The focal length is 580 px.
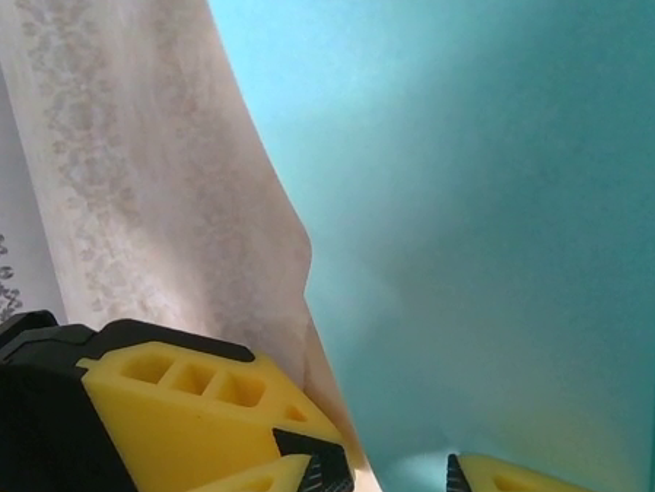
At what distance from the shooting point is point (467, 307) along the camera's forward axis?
83 mm

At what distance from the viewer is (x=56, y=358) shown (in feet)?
0.459

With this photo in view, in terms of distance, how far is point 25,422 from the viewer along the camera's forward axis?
0.468ft

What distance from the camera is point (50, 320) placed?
17.2 centimetres

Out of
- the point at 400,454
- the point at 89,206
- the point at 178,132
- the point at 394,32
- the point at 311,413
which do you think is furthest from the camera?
the point at 89,206

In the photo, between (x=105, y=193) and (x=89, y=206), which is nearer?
(x=105, y=193)

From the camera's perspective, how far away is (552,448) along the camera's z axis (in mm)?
76

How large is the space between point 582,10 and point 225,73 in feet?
0.330

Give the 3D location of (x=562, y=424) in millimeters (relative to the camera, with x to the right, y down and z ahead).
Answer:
(31, 24, 73)

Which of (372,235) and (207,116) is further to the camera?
(207,116)

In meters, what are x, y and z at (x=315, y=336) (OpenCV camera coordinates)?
(-0.003, 0.021, 0.135)

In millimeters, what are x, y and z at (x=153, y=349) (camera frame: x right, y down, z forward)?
(-43, 26, 146)

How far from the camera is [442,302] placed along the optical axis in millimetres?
88

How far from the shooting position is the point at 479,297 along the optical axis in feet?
0.265

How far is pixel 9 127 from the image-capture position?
60.9cm

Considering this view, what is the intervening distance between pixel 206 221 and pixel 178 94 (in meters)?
0.038

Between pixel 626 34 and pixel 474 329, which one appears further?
pixel 474 329

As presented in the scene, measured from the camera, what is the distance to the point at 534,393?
0.076 meters

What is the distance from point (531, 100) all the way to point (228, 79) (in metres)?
0.093

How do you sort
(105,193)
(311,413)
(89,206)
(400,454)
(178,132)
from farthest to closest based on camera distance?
(89,206) > (105,193) > (178,132) > (311,413) > (400,454)

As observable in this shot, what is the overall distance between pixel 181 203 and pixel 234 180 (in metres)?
0.049

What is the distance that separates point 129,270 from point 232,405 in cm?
18.4

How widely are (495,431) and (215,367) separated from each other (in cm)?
7.8
